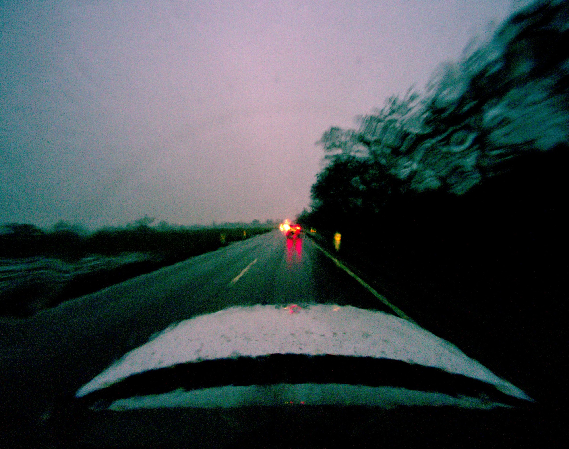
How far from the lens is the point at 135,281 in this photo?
6973mm

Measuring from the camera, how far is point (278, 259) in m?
9.29

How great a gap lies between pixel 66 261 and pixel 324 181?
28.2 meters

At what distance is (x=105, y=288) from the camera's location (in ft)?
19.9

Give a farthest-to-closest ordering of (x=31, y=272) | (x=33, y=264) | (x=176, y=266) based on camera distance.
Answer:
1. (x=33, y=264)
2. (x=31, y=272)
3. (x=176, y=266)

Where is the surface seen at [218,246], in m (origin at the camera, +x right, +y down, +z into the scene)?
(-5.47, 1.82, 18.02)

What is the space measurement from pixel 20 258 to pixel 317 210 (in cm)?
3338

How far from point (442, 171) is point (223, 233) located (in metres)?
17.0

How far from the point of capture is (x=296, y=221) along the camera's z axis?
2550cm

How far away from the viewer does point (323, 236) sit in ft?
42.8

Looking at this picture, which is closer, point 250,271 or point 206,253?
point 250,271

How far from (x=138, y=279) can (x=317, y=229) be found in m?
21.8

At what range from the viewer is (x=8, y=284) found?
11144mm

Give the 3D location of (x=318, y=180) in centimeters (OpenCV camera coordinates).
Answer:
(535, -684, 3354)

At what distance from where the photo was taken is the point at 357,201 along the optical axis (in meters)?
24.6

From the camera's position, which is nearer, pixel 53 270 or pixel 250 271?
pixel 250 271

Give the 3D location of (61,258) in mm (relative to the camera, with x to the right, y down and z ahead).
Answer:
(-20613, 3074, 20373)

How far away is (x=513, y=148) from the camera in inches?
285

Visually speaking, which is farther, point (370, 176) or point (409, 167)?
point (370, 176)

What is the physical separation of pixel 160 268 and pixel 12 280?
10.1 metres

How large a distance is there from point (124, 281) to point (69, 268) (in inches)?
495

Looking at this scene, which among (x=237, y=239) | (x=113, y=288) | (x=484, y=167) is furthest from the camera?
(x=237, y=239)

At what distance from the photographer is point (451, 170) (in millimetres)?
13038
